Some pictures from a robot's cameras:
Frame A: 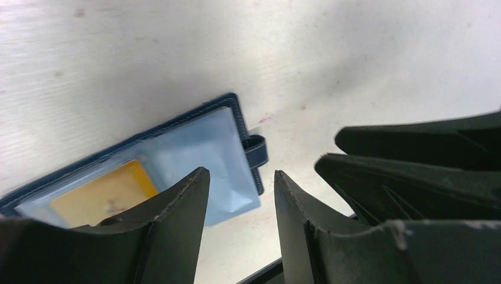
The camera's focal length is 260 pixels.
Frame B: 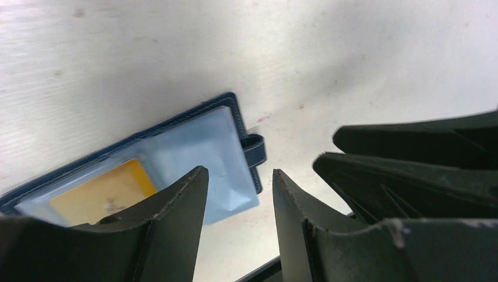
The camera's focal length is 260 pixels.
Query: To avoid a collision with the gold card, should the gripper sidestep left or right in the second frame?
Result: right
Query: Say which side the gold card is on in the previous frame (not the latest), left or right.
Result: left
